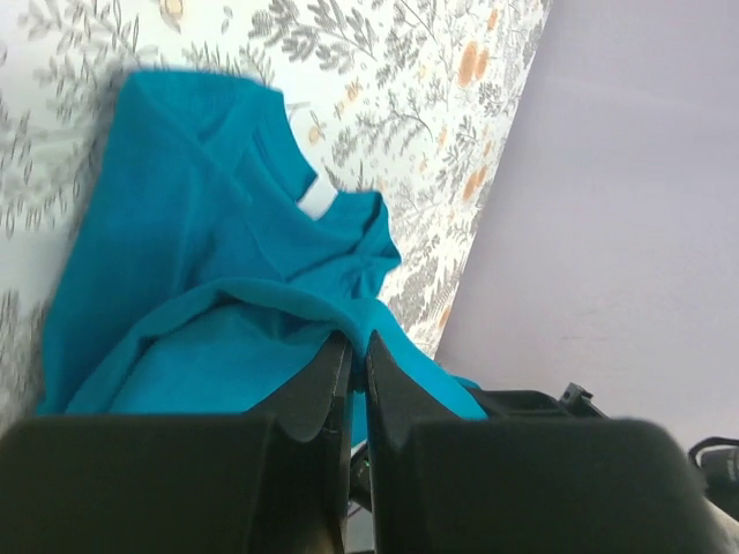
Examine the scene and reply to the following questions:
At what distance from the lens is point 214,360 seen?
16.3 cm

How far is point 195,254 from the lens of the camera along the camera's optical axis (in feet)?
0.658

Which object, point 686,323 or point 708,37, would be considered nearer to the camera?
point 708,37

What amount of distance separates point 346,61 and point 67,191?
170mm

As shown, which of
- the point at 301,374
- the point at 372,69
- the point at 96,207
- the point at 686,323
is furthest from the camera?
the point at 686,323

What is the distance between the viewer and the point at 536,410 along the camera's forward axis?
0.324 meters

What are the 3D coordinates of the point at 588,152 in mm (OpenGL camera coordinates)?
(317, 179, -626)

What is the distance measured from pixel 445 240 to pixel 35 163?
475 mm

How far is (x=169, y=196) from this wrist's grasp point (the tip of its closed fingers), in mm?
93

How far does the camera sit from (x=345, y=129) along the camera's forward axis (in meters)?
0.285

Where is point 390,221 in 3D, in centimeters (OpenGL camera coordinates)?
(2.7, 5.3, -40.1)

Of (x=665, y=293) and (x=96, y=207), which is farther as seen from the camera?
(x=665, y=293)

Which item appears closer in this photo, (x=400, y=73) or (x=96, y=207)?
(x=96, y=207)

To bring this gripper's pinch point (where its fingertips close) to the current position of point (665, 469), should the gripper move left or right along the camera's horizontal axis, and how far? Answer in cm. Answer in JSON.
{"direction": "right", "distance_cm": 2.2}

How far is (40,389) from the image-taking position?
0.172 metres

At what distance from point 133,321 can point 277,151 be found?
10.8 centimetres

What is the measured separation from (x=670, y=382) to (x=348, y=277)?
575 millimetres

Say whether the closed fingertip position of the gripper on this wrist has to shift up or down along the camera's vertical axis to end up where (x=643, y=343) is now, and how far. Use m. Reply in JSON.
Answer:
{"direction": "down", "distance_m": 0.073}

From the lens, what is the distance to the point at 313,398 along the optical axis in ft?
0.280

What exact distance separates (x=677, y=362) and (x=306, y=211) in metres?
0.626

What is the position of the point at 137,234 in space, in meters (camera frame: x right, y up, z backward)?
(-0.085, 0.018, -0.171)

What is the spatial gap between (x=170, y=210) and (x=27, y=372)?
0.259ft

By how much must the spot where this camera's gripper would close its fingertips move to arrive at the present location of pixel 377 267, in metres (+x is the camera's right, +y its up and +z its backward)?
(0.015, 0.029, -0.219)

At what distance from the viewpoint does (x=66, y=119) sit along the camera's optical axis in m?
0.144

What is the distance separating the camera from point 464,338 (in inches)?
31.09

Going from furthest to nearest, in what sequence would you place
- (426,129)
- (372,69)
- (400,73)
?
(426,129), (400,73), (372,69)

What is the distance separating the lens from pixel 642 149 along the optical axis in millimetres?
595
